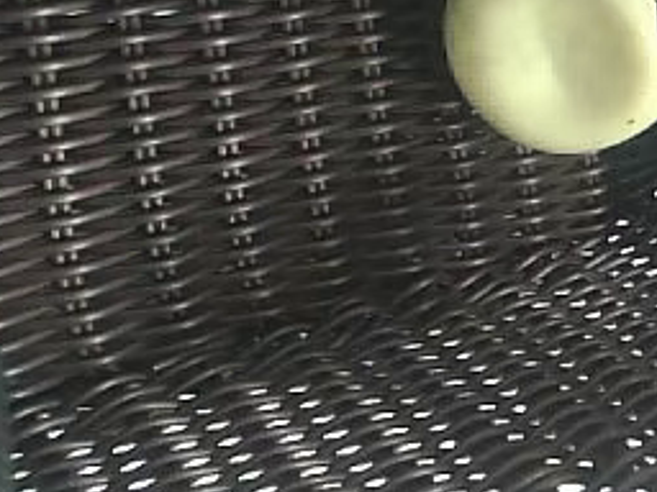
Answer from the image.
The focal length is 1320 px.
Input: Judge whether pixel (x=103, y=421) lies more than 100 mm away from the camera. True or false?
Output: true
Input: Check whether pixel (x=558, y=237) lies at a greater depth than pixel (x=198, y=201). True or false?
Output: true
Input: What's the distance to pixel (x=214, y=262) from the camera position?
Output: approximately 321 mm
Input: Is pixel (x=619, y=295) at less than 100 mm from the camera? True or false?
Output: false
